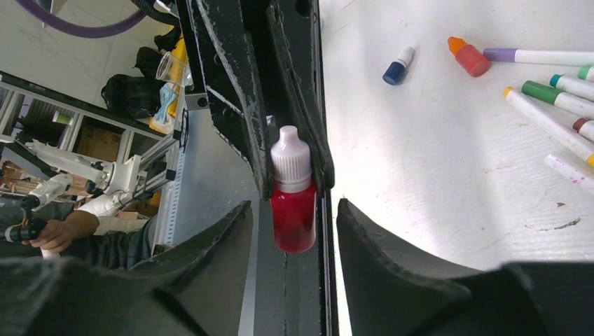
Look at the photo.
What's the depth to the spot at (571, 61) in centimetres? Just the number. 26.2
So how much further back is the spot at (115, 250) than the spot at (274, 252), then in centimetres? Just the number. 54.7
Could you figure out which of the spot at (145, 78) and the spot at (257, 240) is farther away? spot at (145, 78)
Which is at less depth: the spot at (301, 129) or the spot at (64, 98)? spot at (301, 129)
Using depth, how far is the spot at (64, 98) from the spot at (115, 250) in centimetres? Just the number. 183.8
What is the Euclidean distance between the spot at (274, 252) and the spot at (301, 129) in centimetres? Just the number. 37.1
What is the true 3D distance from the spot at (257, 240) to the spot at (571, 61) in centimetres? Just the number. 44.2
